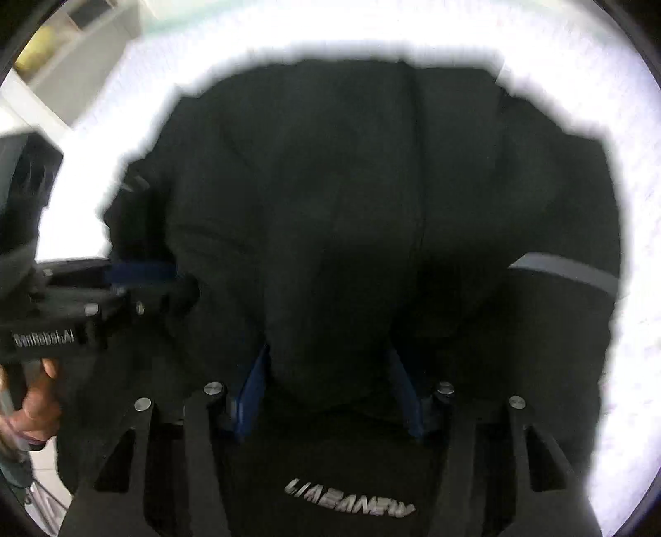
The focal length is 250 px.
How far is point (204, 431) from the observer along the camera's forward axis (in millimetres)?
55

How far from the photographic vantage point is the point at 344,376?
0.394 ft

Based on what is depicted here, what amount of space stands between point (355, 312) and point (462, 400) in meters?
0.061

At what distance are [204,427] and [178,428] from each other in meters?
0.013

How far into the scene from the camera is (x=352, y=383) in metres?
0.121

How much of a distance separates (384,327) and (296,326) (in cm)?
4.1

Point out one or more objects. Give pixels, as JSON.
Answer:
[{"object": "jacket", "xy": [372, 186]}]

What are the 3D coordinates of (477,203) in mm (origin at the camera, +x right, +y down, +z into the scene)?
(71, -34, 104)

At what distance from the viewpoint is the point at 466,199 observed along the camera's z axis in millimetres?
104

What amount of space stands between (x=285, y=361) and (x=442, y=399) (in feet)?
0.237

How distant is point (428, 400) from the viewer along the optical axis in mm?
72

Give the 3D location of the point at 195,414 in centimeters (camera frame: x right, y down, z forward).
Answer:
(-4.1, 4.3, 6.1)

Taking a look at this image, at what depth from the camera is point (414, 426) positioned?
2.79 inches

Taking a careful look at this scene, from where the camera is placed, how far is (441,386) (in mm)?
77

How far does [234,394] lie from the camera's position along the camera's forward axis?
0.076 meters
